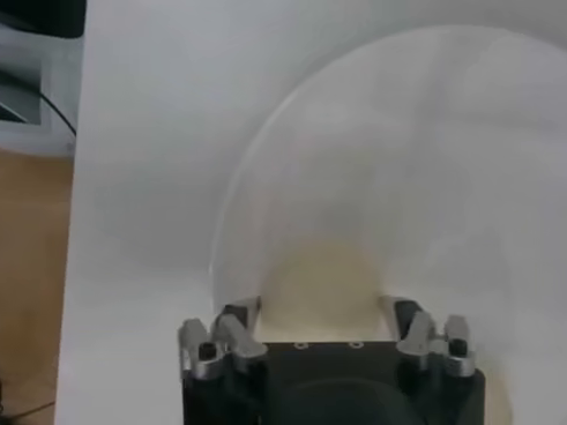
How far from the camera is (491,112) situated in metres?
0.238

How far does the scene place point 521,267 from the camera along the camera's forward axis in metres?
0.247

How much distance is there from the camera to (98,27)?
0.240m

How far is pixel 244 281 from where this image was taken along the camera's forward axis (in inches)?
9.40

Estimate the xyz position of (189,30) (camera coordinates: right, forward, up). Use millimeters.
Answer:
(-58, 241, 113)

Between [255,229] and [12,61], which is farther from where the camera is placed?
[12,61]

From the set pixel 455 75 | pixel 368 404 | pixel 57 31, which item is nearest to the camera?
pixel 368 404

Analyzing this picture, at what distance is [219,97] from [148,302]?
0.135m

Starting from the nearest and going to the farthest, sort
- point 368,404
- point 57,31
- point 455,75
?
point 368,404 < point 455,75 < point 57,31

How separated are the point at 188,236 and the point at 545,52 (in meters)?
0.245

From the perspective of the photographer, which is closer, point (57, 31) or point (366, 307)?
point (366, 307)

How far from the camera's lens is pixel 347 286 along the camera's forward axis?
0.799 ft

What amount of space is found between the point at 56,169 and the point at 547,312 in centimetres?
106.1

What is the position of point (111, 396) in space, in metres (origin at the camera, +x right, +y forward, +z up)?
(-0.108, 0.244, -0.116)

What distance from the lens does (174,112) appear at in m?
0.241

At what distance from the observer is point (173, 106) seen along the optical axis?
0.792ft

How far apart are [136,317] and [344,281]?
0.133 m

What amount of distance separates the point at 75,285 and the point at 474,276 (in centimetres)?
25.5

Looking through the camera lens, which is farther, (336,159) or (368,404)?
(336,159)

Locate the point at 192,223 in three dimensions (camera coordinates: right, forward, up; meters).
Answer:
(-0.057, 0.243, -0.007)

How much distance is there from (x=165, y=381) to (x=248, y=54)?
21.3 centimetres

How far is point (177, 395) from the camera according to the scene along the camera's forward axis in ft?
0.805

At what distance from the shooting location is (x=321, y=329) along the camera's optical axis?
0.247 metres
